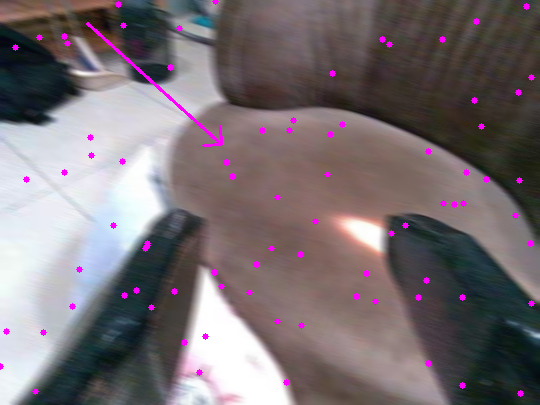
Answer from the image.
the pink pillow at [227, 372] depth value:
38.9 cm
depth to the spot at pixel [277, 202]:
48.6 cm
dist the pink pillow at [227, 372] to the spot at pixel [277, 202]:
22.2 cm
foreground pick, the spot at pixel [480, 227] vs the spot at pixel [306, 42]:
the spot at pixel [480, 227]
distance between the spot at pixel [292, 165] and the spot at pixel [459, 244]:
46.9 cm
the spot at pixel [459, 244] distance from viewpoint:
7.5 cm
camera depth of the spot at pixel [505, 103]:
58.8 cm
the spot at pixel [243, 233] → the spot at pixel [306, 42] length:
42.9 cm
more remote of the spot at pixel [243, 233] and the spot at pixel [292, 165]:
the spot at pixel [292, 165]
